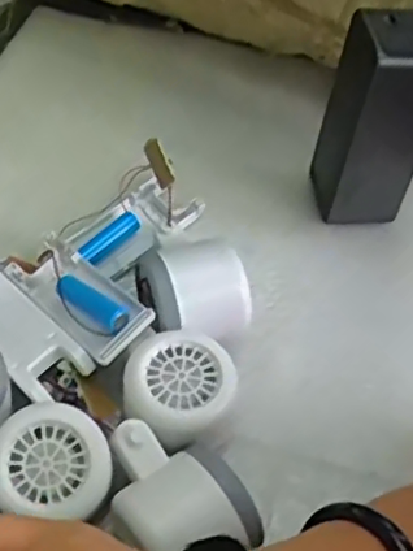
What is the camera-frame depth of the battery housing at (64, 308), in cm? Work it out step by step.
Opposite edges: (6, 265), (109, 364)
Physical size across the view: about 8.1 cm
Size in the image = sqrt((109 - 6)^2 + (364 - 265)^2) = 143 px
Focal length: about 790 px
Depth = focal length * physical size / size in the image = 790 * 8.1 / 143 = 44.7 cm
